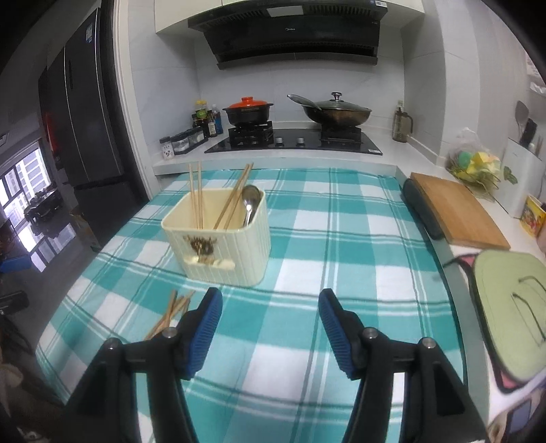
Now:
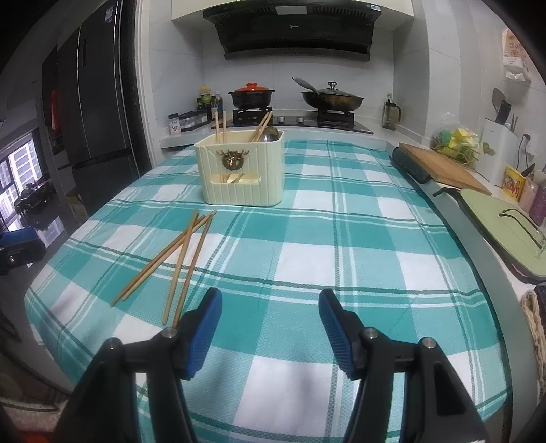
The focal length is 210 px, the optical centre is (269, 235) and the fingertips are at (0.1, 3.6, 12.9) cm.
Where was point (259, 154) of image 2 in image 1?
[229, 243]
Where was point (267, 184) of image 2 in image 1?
[243, 269]
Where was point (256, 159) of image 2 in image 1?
[226, 247]
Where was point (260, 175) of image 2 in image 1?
[234, 261]
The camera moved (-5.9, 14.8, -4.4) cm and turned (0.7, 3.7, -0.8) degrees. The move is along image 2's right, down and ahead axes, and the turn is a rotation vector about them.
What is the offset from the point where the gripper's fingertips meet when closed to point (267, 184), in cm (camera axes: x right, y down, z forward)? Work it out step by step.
Same point in image 1: (243, 269)
Lens distortion: small
Without the rotation = (243, 269) rotated by (-0.7, -3.7, 0.8) degrees = (229, 272)
Shift in y = 272 − 184 = 88 px
Pixels from centre = 272 − 235 = 37 px
Depth = (focal length × move down − pixels from centre × move ahead) ÷ shift = (210 × 14.8 − 37 × (-4.4)) ÷ 88 = (3108 − (-162.8)) ÷ 88 = 3270.8 ÷ 88 = 37.2 cm
Right of the camera ≈ -0.3 cm
Down from the camera ≈ -9.2 cm
From the fingertips = (right, down, depth) − fingertips = (-0.3, -9.2, 37.2) − (0.1, 3.6, 12.9) = (-0.4, -12.8, 24.3) cm
If I closed now, would that point be between the fingertips? no
